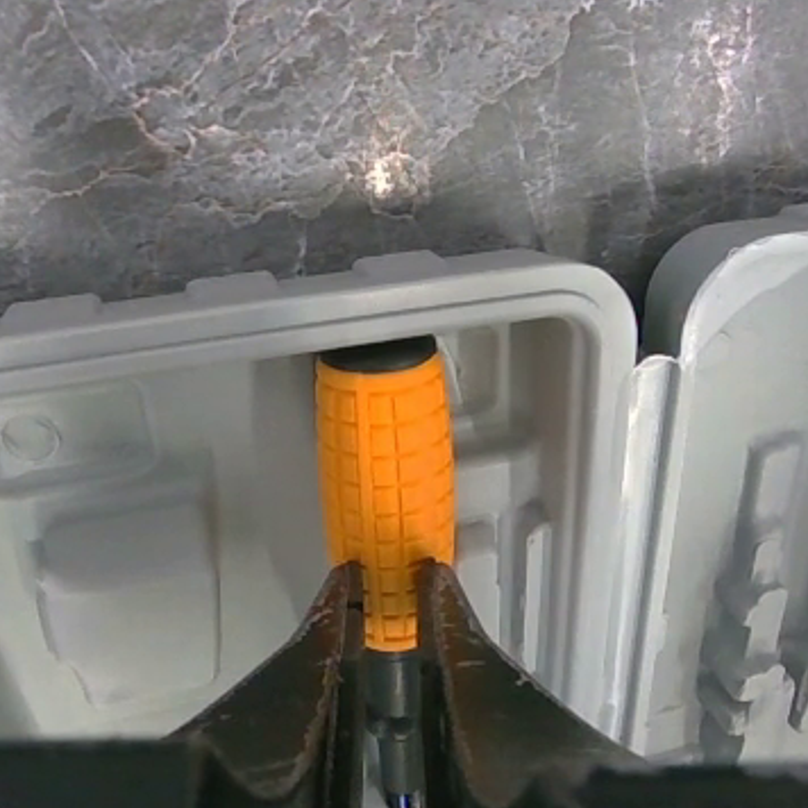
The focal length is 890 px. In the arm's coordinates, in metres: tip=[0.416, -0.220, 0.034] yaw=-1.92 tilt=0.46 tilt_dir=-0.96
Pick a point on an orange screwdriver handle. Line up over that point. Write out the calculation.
Orange screwdriver handle: at (382, 411)
Where the gripper would land: (357, 515)
Offset right in the image ≈ -0.002 m
Offset up in the image ≈ 0.033 m
Image right, in the arm's axes = (cos(yaw), sin(yaw)) = (cos(-1.92), sin(-1.92)) = (-0.342, -0.940)
Image up, in the arm's axes = (-sin(yaw), cos(yaw)) = (0.940, -0.342)
Move = offset right × image right + offset up × image up = -0.002 × (-0.342, -0.940) + 0.033 × (0.940, -0.342) = (0.032, -0.009) m
Goal = tip + move = (0.416, -0.220) + (0.032, -0.009) = (0.448, -0.229) m
Length of the move = √(0.032² + (-0.009)²) = 0.033 m
Lined up before the move (within 0.02 m)? 0.033 ≥ 0.02, so no
